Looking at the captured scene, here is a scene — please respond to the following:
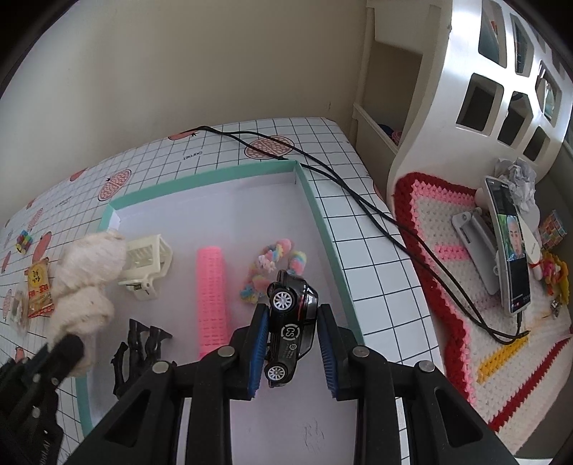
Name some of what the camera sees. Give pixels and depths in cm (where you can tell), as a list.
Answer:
- black toy car (290,322): 11.7 cm
- white shelf (466,71)
- phone (509,243)
- pastel scrunchie (272,268)
- cream clip (147,264): 15.4 cm
- pink hair roller (211,300): 14.1 cm

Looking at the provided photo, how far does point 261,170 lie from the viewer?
22.2cm

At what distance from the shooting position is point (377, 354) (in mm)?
75

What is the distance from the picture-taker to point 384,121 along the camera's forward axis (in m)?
0.403

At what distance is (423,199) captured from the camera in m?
0.223

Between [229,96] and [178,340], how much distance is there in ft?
1.440

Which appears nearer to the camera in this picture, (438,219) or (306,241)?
(306,241)

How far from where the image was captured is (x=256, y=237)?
7.84 inches

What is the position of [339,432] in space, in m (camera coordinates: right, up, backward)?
(0.034, -0.127, -0.114)

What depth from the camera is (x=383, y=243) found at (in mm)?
201

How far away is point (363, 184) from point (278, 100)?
0.290m

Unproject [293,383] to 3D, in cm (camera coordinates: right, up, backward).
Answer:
(0.2, -9.2, -13.5)

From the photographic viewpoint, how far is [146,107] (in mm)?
317

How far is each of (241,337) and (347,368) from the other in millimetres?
47

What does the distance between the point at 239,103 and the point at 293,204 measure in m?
0.317

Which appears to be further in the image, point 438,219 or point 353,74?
point 353,74

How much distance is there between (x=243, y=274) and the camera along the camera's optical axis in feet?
0.589
